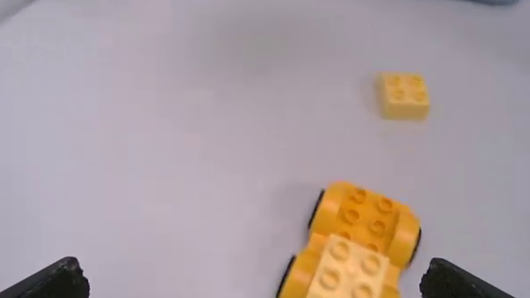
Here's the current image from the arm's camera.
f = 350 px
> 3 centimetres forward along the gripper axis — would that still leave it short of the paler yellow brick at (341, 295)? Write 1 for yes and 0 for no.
1
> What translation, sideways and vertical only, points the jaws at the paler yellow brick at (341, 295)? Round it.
Adjust 4 centimetres to the right and 6 centimetres down.
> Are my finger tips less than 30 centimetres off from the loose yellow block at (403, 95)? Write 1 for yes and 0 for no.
1
